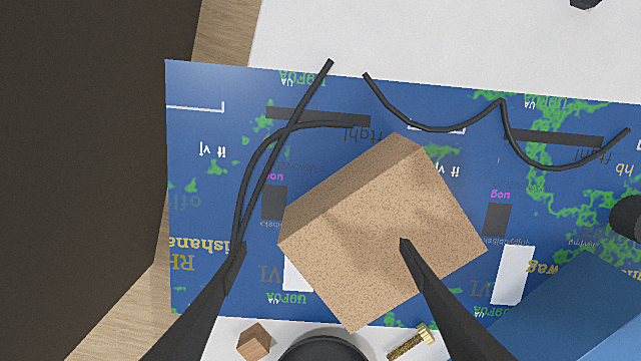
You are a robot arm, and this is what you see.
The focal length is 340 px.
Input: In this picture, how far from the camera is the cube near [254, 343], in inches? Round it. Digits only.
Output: 15
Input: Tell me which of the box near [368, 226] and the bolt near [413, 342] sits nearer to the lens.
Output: box
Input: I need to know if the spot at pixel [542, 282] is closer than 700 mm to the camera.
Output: yep
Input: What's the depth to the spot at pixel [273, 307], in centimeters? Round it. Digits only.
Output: 40
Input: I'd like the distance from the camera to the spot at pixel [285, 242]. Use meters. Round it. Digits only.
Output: 0.28
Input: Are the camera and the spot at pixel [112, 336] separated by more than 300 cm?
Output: nope
